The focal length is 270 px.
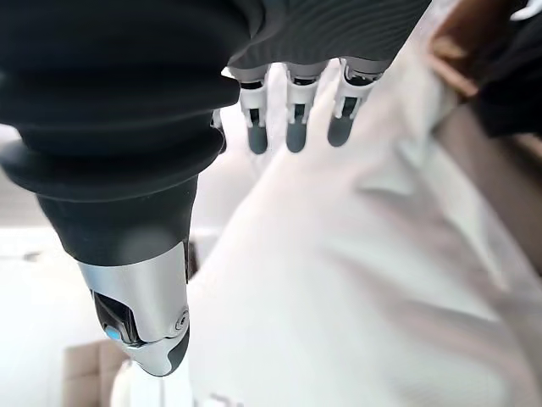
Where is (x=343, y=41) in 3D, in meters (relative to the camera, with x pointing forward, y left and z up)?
(0.088, -0.027, 0.057)

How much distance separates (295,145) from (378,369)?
0.221 metres

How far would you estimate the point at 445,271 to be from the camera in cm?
28.6

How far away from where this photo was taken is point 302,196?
1.122ft

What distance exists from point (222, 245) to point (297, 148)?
1.026ft

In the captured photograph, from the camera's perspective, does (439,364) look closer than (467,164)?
Yes

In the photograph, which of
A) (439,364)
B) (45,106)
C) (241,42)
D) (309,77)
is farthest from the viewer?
(439,364)

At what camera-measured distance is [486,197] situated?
1.051ft

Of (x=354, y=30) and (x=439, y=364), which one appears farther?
(x=439, y=364)

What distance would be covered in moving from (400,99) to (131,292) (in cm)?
42.2

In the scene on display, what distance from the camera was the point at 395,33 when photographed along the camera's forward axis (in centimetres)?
8.6

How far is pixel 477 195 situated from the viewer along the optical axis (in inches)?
12.80

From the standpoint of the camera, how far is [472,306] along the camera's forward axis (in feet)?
0.889

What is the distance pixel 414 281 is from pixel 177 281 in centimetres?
27.7

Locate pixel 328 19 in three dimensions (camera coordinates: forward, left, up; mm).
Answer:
(78, -20, 57)

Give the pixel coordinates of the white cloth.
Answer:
(356, 297)

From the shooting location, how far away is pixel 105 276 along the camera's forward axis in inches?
2.49

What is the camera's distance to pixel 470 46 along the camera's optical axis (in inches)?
14.81
